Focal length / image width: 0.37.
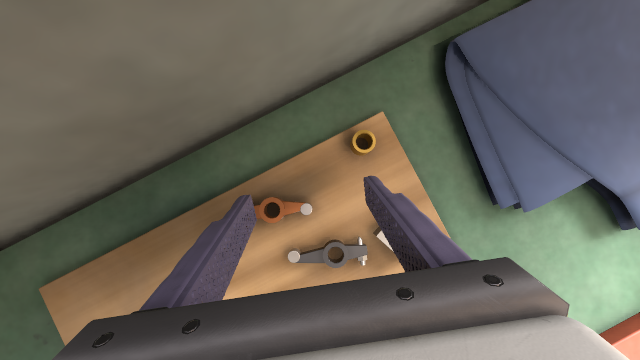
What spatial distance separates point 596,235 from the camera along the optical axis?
285 millimetres

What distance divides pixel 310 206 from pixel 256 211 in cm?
5.8

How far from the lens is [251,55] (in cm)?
18.9

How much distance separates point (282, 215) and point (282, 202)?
0.014m

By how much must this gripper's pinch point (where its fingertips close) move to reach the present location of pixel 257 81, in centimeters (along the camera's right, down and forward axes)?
(-4.9, -10.6, 2.1)

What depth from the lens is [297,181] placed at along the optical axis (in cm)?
27.8

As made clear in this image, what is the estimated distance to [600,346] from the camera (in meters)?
0.048

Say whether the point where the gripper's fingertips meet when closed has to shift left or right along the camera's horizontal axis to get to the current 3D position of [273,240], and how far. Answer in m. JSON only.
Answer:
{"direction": "left", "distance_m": 0.043}

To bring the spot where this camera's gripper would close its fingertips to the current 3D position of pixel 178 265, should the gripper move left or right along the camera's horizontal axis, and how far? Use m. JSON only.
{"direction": "left", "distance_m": 0.058}

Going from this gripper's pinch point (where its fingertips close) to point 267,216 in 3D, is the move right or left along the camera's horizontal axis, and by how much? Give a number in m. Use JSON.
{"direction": "left", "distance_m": 0.047}

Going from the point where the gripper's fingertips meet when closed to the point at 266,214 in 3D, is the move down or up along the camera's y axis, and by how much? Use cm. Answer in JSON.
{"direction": "down", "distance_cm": 2.1}

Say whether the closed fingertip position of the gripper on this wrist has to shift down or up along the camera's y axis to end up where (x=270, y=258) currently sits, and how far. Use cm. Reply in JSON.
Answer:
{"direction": "down", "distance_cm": 7.1}

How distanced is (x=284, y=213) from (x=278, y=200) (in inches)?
0.60

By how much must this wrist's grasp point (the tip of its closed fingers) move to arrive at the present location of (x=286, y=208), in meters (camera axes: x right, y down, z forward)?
(-0.027, 0.015, 0.058)

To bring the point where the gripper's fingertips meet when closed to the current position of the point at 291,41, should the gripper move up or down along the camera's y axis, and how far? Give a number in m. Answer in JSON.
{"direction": "up", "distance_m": 0.125}

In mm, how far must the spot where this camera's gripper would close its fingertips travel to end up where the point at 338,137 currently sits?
101

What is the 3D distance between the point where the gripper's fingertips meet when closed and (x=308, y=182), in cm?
7.2

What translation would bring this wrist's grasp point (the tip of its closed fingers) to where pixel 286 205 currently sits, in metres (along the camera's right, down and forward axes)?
(-0.027, 0.011, 0.058)

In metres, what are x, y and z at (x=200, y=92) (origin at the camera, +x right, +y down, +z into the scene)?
(-0.097, -0.071, 0.202)

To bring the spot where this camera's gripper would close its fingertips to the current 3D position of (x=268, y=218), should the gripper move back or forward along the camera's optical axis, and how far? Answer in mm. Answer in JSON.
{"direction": "forward", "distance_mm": 55}
